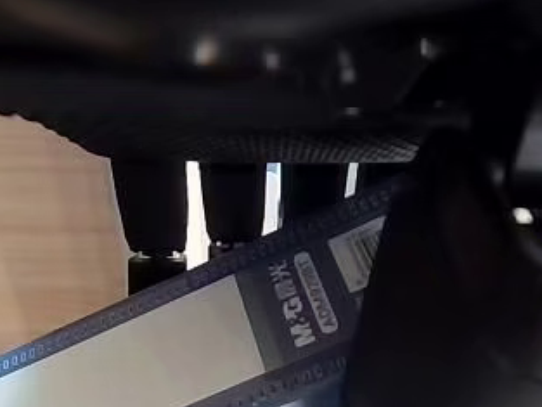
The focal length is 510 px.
Input: Of the two, the point at (x=92, y=343) and the point at (x=283, y=146), which one is farther back?
Output: the point at (x=92, y=343)
Input: what depth is the point at (x=78, y=246) at
I need it in inches.
Output: 26.4 inches
Input: How far away does the point at (x=168, y=16) sit from the point where this was shot, in inches?
Output: 1.8 inches
Input: What is the distance between the point at (x=253, y=141) and the point at (x=146, y=142), measured point to point, in inches?
Output: 0.6 inches
Input: What depth does the camera see the point at (x=146, y=142) at, in inches?
Output: 2.7 inches
Input: Any idea how far the point at (x=310, y=359) is from the point at (x=283, y=146), in inches?
Output: 1.4 inches
